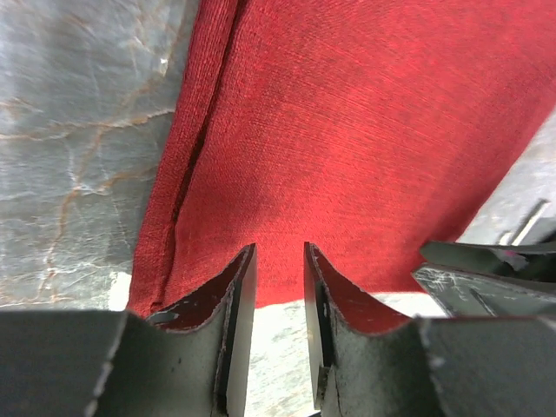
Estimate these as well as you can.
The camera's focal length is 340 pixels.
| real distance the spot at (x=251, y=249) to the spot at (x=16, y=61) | 93 millimetres |
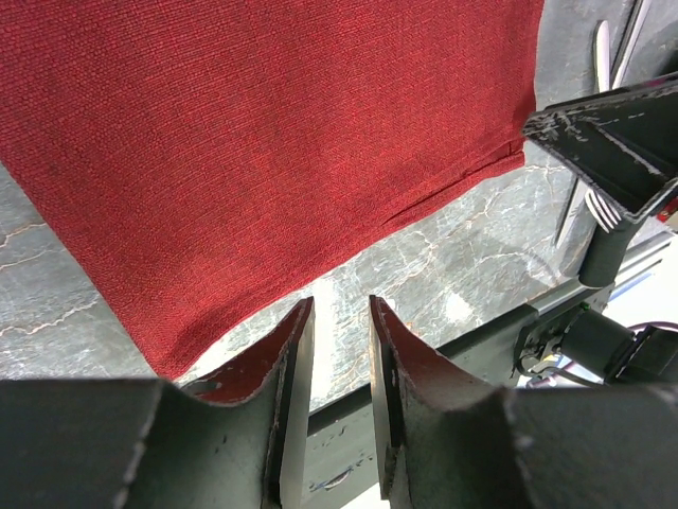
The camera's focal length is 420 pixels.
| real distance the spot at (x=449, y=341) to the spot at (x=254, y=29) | 286 millimetres |
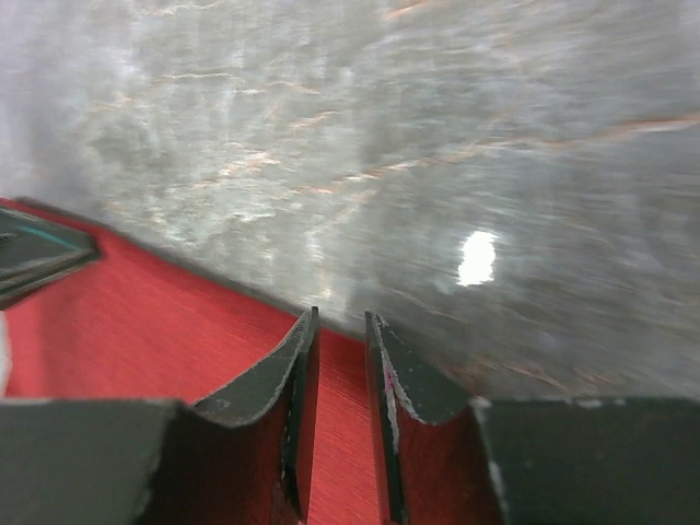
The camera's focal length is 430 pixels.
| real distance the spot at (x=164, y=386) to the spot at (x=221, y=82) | 168 millimetres |
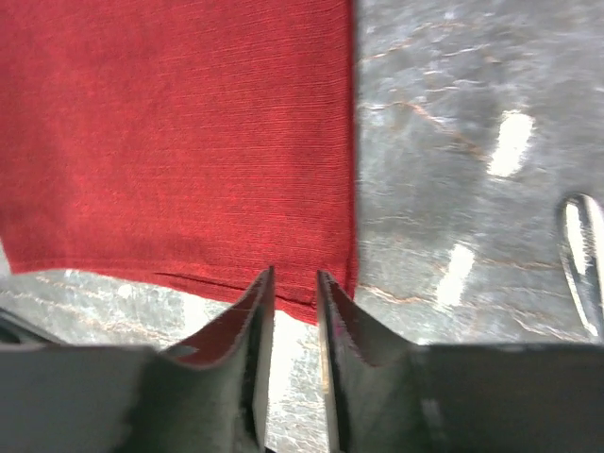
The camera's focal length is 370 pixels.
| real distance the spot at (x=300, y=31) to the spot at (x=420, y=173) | 75 millimetres |
